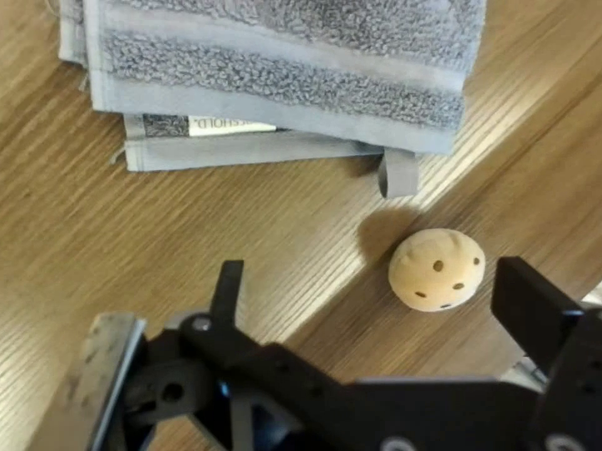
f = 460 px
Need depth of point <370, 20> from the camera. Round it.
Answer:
about 20 cm
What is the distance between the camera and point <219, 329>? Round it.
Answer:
about 11 cm
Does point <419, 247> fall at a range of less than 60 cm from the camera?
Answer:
yep
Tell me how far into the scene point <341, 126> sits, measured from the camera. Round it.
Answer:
about 21 cm
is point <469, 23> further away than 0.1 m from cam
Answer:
yep
